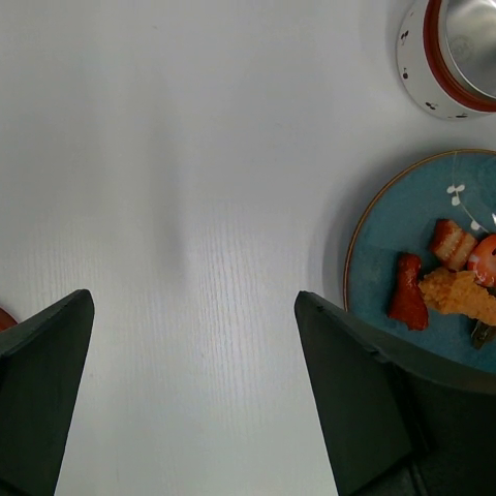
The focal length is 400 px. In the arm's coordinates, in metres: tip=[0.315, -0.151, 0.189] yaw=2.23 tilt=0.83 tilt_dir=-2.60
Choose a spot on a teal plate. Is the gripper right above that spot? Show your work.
Teal plate: at (479, 188)
Going straight down, the gripper lands at: (170, 265)
Error right in the picture ≈ 0.257 m
Error up in the picture ≈ 0.068 m
Picture right, in the arm's axes = (cos(yaw), sin(yaw)) = (cos(2.23), sin(2.23)) = (-0.612, 0.790)
Picture up, in the arm's axes = (-sin(yaw), cos(yaw)) = (-0.790, -0.612)
Move = error right × picture right + error up × picture up = 0.257 × (-0.612, 0.790) + 0.068 × (-0.790, -0.612) = (-0.211, 0.161) m
Target = tip + move = (0.315, -0.151) + (-0.211, 0.161) = (0.104, 0.010) m
Length of the move = √((-0.211)² + 0.161²) = 0.265 m
Lined up (within 0.02 m)? 0.265 ≥ 0.02, so no
